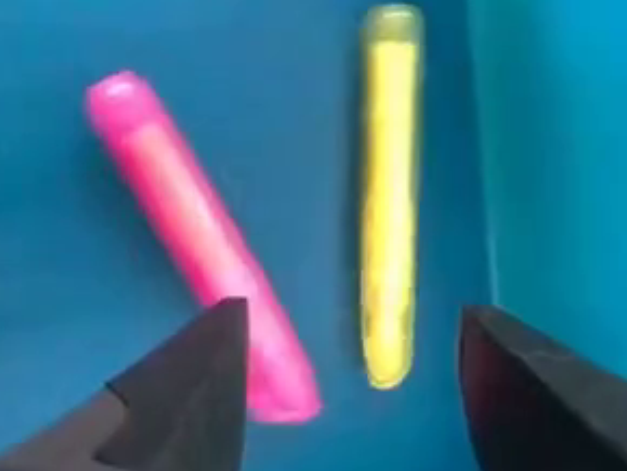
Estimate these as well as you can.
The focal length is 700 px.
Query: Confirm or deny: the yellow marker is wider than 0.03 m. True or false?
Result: False.
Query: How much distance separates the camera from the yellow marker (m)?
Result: Approximately 0.157 m.
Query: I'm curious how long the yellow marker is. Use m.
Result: Approximately 0.089 m.
